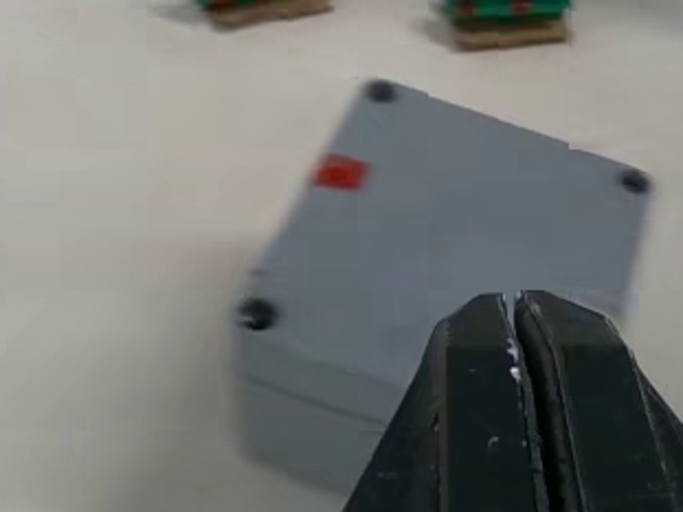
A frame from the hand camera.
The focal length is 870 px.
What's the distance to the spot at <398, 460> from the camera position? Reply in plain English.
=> The spot at <398, 460> lies at roughly 6.7 centimetres from the camera.
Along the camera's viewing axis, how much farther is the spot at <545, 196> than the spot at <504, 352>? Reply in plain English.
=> How much farther the spot at <545, 196> is than the spot at <504, 352> from the camera: 10.1 centimetres.
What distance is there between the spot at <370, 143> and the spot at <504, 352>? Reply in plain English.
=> The straight-line distance between the spot at <370, 143> and the spot at <504, 352> is 11.0 centimetres.
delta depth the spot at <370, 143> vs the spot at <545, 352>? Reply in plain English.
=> How much farther the spot at <370, 143> is than the spot at <545, 352> from the camera: 10.5 centimetres.
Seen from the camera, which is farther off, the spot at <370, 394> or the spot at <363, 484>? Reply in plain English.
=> Of the spot at <370, 394> and the spot at <363, 484>, the camera is farther from the spot at <370, 394>.
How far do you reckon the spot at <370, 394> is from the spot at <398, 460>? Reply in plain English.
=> As the crow flies, the spot at <370, 394> to the spot at <398, 460> is 8.4 centimetres.
